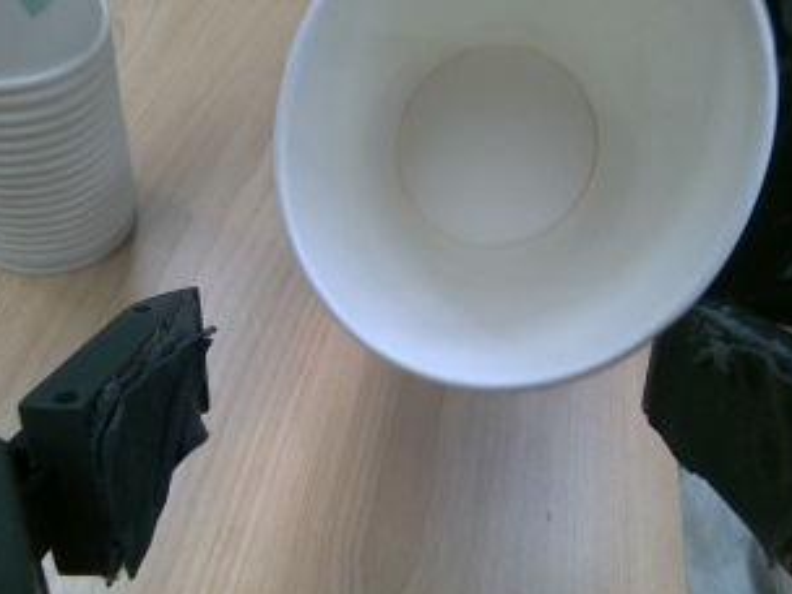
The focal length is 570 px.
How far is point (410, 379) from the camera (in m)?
0.25
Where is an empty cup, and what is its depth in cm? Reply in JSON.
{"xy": [496, 170], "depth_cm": 11.2}
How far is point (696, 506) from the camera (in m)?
0.27
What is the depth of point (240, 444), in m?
0.22
